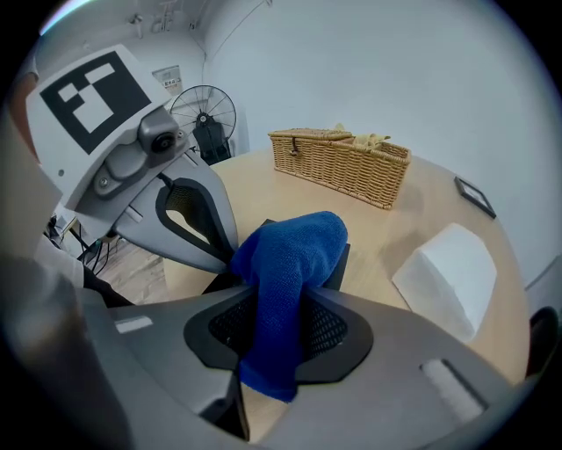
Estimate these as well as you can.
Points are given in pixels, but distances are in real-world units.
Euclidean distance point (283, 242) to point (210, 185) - 9 centimetres
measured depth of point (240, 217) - 22 centimetres
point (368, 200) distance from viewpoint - 21 centimetres
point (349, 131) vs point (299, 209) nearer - point (299, 209)
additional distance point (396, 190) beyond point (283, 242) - 8 centimetres
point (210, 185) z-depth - 11 centimetres
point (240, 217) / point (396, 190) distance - 26 centimetres
